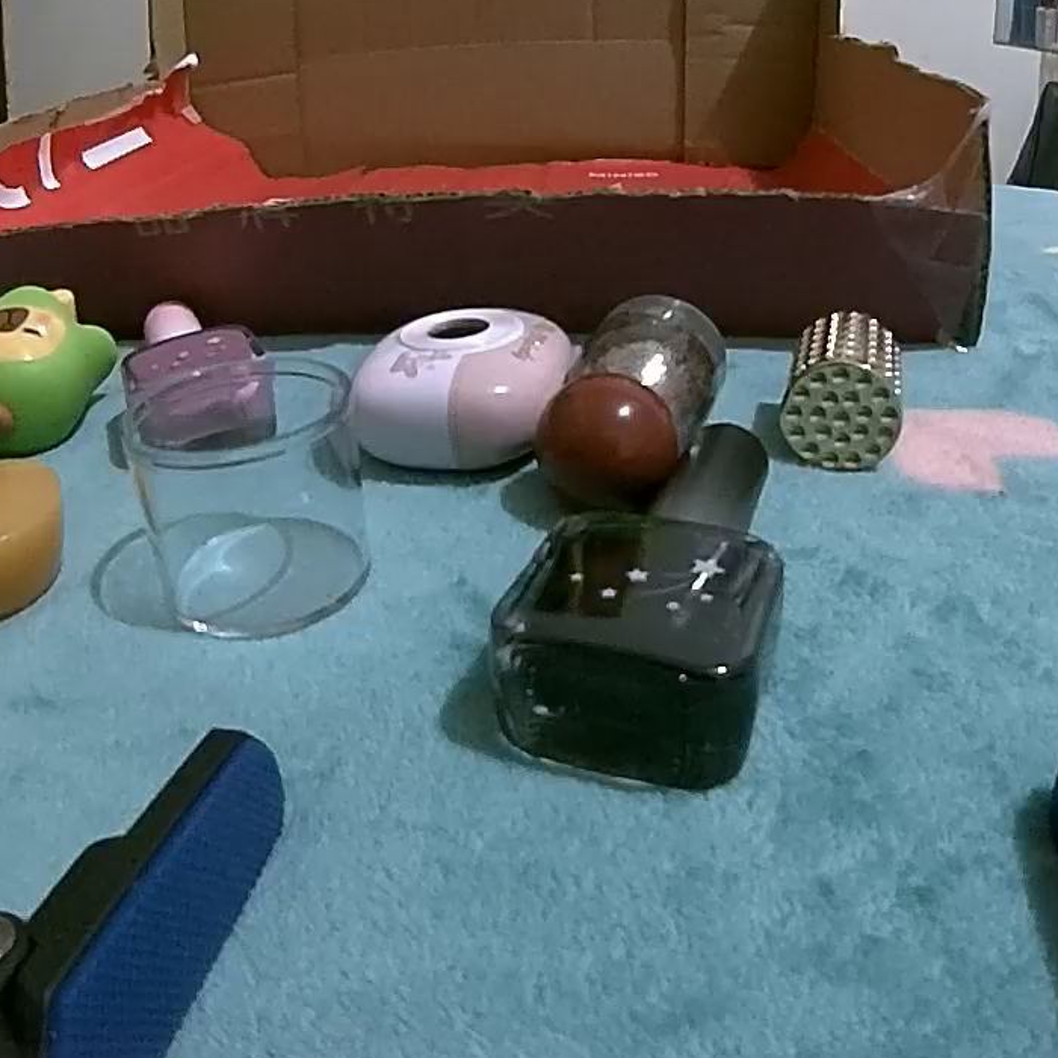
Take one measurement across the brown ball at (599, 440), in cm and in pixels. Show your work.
True size ≈ 2.5 cm
Edge pixels: (537, 440), (679, 440)
Size in the image = 679 - 537 = 142 px
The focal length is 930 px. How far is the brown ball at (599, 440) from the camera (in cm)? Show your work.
Depth = focal length × true size / size in the image = 930 × 2.5 / 142 = 16.4 cm
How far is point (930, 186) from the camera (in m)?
0.221
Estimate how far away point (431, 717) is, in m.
0.121
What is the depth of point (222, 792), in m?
0.089
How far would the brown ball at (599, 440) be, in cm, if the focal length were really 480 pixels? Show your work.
Depth = focal length × true size / size in the image = 480 × 2.5 / 142 = 8.5 cm
